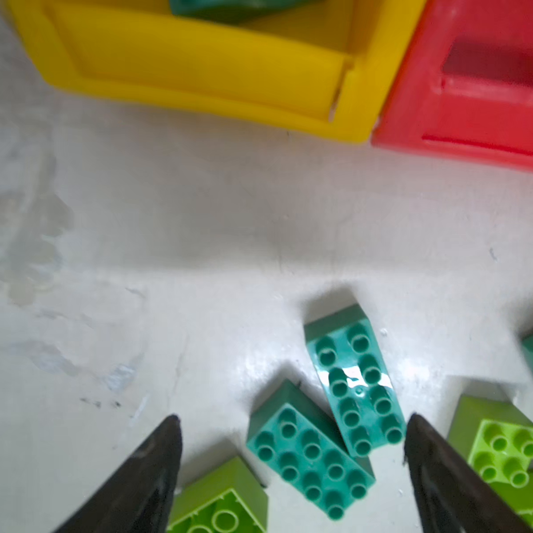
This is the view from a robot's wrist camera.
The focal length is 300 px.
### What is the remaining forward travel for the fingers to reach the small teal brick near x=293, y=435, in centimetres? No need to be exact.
3 cm more.

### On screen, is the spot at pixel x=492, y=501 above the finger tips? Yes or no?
No.

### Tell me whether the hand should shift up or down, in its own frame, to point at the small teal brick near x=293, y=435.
The gripper should go down.

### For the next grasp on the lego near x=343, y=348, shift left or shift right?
Right, no doubt.

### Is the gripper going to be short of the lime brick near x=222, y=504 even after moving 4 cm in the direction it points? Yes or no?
no

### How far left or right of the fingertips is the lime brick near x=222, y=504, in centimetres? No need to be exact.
About 4 cm left, I think.

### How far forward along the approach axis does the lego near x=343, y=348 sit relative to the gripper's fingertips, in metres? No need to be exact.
Still 0.05 m.

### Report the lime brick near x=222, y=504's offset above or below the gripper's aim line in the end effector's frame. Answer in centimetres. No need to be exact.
It's 9 cm down in the gripper's frame.

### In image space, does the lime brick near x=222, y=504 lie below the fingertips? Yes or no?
Yes.

